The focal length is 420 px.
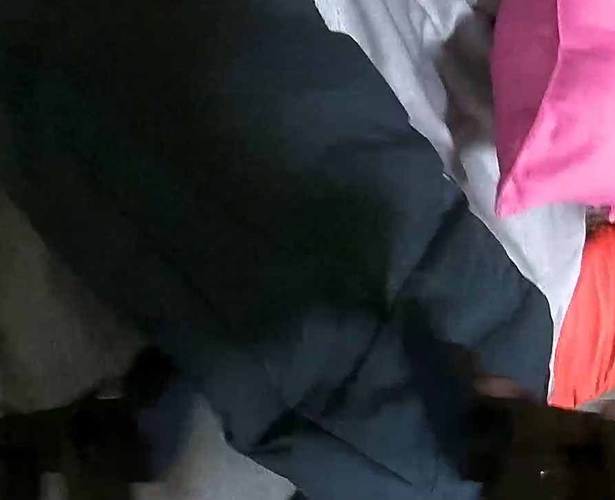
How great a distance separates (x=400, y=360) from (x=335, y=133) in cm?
6.2

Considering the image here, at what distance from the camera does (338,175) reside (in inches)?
4.09

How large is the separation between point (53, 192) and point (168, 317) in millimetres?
40

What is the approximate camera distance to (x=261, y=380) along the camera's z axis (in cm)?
9.8

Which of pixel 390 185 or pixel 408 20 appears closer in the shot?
pixel 390 185

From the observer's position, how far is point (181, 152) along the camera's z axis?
0.091m

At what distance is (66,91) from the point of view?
8.0cm

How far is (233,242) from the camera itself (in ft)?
0.313

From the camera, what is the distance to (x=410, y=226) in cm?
11.6

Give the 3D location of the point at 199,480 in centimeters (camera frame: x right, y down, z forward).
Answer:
(-2.9, 6.5, 10.3)

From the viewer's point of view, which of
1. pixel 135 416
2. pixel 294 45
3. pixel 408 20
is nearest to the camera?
pixel 135 416

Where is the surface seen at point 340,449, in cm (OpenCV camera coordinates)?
(0.9, 5.3, 10.3)

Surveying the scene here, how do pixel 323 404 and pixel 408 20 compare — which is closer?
pixel 323 404

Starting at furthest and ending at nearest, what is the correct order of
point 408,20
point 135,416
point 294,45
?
point 408,20
point 294,45
point 135,416

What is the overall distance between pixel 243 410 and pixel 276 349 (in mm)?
19

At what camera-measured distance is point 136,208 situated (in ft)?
0.295

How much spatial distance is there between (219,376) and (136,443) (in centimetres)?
2.9

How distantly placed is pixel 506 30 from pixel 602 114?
0.336ft

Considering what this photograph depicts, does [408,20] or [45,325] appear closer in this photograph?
[45,325]

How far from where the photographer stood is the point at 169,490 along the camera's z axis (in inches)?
3.76

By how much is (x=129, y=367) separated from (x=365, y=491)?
0.070 metres

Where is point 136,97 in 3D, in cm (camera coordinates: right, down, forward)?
(-3.9, -3.4, 8.6)

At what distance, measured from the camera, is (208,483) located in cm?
10.5
